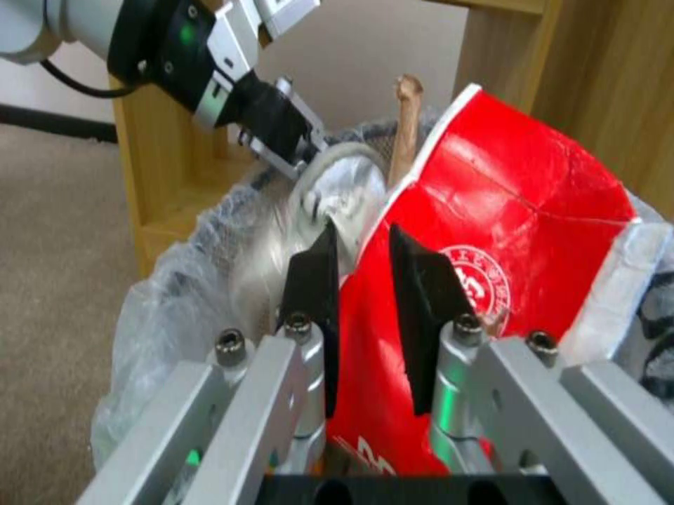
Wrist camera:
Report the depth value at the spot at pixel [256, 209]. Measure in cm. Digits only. 18
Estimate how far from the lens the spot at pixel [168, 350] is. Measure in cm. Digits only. 12
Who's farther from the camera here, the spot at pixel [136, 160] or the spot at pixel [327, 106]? spot at pixel [327, 106]
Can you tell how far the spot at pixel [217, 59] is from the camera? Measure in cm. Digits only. 17
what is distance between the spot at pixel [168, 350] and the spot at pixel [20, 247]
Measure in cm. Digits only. 85
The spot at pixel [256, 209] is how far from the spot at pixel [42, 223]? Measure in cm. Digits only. 88
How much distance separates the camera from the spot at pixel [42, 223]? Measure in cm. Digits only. 78
